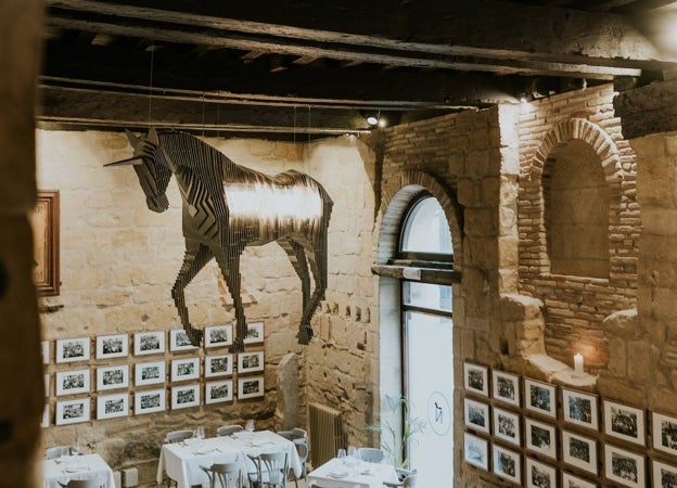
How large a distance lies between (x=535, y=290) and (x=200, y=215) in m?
2.85

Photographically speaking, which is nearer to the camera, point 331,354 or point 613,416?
point 613,416

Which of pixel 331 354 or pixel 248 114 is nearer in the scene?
pixel 248 114

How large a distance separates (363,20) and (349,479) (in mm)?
4499

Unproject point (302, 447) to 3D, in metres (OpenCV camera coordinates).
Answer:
(-0.40, 2.25, 7.74)

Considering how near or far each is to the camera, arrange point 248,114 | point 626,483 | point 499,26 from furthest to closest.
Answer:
point 248,114 > point 626,483 > point 499,26

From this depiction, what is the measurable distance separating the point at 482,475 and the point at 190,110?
13.9 ft

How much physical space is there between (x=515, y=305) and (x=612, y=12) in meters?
2.60

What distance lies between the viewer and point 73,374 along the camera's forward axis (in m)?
7.61

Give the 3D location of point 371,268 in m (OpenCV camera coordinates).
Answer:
(0.37, 0.27, 7.76)

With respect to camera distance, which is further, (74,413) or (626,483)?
(74,413)

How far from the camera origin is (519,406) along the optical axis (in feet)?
19.1

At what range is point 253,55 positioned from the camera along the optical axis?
201 inches

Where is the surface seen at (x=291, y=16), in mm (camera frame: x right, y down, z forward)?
(-202, -972, 2986)

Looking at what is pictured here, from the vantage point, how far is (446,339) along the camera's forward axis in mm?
7109

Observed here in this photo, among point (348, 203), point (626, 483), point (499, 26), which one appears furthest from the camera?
point (348, 203)

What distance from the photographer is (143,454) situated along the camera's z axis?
8000 millimetres

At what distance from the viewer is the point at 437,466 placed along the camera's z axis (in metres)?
7.21

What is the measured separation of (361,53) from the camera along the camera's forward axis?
3.62m

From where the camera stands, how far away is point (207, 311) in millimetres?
8375

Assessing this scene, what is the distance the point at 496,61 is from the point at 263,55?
1915mm

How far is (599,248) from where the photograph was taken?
209 inches

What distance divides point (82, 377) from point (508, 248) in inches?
189
